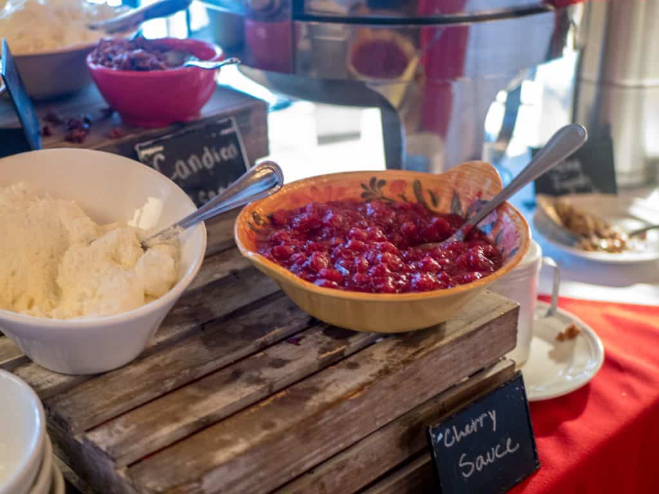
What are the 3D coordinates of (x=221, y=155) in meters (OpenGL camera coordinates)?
(-0.16, 0.14, -1.08)

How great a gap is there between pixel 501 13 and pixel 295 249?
2.14 ft

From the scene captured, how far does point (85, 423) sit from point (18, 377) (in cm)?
8

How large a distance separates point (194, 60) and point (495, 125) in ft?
4.65

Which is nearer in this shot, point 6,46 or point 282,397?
point 282,397

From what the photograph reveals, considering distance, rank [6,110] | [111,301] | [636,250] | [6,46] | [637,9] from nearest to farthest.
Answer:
[111,301]
[6,46]
[6,110]
[636,250]
[637,9]

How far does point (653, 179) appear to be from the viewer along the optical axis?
1.78m

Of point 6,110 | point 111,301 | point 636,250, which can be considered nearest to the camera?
point 111,301

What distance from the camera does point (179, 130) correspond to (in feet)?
3.44

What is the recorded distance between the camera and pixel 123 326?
2.10 feet

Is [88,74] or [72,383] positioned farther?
[88,74]

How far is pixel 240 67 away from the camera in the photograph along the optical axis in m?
1.31

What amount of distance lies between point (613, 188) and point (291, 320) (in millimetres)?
1117

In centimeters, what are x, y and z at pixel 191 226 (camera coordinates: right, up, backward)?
(-15, 2, -75)

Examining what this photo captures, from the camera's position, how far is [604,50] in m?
1.74

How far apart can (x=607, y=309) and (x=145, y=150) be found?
76cm

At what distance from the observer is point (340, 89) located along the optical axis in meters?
1.23

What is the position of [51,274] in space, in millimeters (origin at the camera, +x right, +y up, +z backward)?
(-277, -27, -705)

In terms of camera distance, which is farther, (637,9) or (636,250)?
(637,9)

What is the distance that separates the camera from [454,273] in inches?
28.3

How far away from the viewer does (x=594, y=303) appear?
1163 mm

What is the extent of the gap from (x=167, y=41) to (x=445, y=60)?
449mm

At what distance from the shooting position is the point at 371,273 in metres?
0.68
